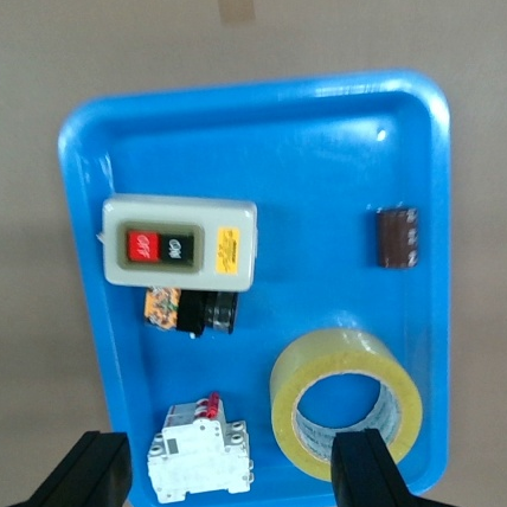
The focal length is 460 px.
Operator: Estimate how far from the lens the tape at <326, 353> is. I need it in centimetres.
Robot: 32.9cm.
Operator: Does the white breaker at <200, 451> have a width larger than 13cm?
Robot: No.
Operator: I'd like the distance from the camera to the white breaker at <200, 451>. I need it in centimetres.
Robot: 35.5cm.
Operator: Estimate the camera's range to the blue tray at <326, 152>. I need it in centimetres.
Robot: 33.7cm.
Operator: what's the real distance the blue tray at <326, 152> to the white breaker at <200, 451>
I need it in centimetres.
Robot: 24.7cm.
